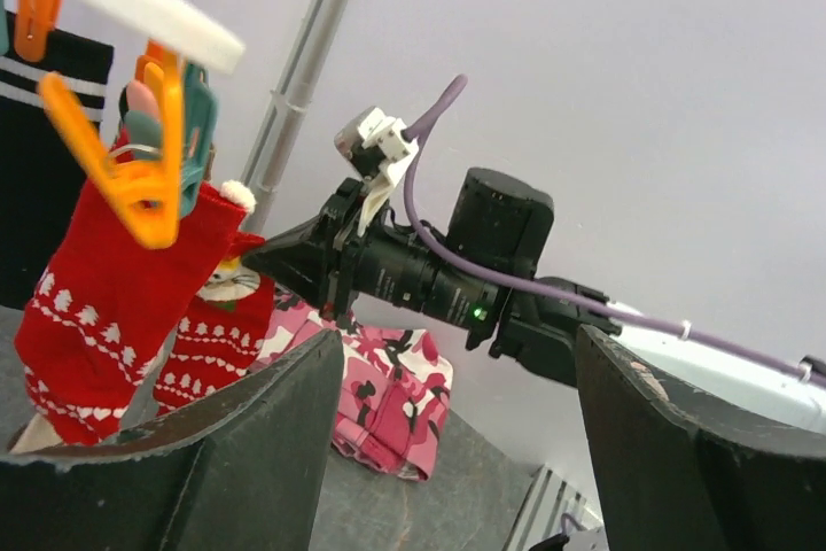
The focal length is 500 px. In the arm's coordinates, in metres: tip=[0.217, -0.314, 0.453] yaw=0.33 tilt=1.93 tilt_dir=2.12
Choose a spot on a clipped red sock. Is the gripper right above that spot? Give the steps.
Clipped red sock: at (221, 327)
Spot straight below the gripper: below the picture
Offset right in the picture ≈ -0.109 m
Offset up in the picture ≈ 0.249 m
Picture right, in the arm's axes = (cos(yaw), sin(yaw)) = (cos(0.33), sin(0.33)) = (0.946, 0.324)
Picture up, in the arm's axes = (-sin(yaw), cos(yaw)) = (-0.324, 0.946)
Move = offset right × picture right + offset up × picture up = -0.109 × (0.946, 0.324) + 0.249 × (-0.324, 0.946) = (-0.184, 0.200) m
New position = tip + move = (0.217, -0.314) + (-0.184, 0.200) = (0.033, -0.114) m
Distance to move = √((-0.184)² + 0.200²) = 0.272 m
Lined up (within 0.02 m)? 0.272 ≥ 0.02, so no
